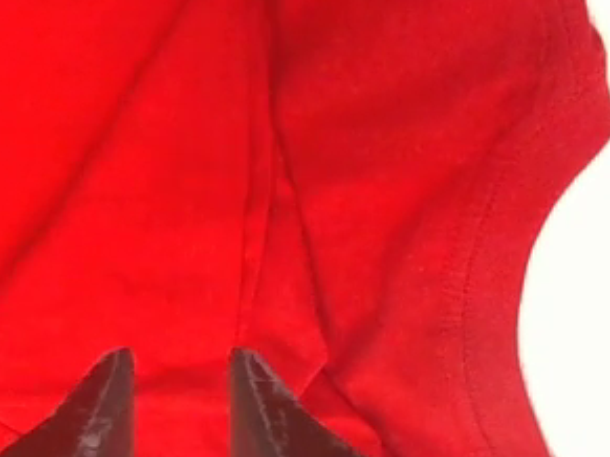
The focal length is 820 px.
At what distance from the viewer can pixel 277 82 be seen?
0.803 ft

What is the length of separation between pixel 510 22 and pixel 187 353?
147 millimetres

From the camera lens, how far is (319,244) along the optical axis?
26.4cm

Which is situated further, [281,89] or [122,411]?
[281,89]

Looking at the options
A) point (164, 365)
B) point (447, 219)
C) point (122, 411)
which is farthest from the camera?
point (164, 365)

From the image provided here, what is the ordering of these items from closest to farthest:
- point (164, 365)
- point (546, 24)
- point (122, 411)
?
point (122, 411) → point (546, 24) → point (164, 365)

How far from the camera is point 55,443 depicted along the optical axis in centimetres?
9.8

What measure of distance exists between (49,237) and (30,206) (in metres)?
0.013

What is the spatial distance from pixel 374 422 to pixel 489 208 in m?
0.087

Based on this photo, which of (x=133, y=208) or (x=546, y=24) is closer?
(x=546, y=24)

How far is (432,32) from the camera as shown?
233mm

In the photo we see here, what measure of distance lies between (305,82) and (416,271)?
2.72 inches

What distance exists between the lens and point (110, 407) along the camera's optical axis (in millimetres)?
134

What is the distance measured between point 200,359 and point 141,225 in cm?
5.3

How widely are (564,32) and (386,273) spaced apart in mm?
86

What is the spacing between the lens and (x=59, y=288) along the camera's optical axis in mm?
284

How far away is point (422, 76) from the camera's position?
238mm

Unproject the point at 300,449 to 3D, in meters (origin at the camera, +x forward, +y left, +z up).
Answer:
(0.097, 0.001, -0.026)

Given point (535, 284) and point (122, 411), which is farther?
point (535, 284)

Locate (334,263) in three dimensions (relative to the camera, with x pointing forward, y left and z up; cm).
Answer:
(26.6, -0.9, -1.1)

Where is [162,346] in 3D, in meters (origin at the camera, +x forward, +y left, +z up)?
(0.285, 0.051, -0.042)

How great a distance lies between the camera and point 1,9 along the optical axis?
0.248 meters

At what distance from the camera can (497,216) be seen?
255mm
